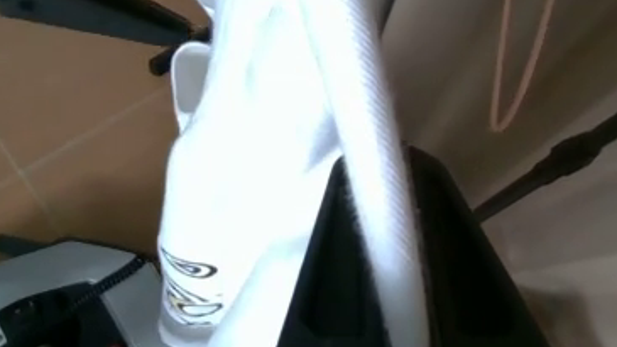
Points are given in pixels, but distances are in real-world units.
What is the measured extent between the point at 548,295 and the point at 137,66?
3.674ft

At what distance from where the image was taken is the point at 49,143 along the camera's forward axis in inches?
51.98

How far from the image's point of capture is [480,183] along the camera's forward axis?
3.904 ft

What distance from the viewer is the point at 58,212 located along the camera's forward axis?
4.190 feet

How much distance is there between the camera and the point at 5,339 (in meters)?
0.97

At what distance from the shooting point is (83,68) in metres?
1.38

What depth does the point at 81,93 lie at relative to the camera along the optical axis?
4.470 ft

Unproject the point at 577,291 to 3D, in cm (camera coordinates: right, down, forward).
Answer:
(54.5, 24.0, 105.3)

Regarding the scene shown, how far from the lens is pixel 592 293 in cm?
101.0

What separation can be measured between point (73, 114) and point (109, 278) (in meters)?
0.49

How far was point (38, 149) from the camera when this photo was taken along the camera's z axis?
1.31 metres

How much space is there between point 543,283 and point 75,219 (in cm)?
106.0

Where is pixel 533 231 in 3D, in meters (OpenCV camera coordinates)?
(0.479, 0.123, 1.120)

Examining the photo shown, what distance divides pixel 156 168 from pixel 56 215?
0.797 feet

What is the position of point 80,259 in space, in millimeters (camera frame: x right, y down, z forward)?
(-431, 165, 1060)

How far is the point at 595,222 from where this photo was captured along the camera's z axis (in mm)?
907

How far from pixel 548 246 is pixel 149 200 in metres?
0.89
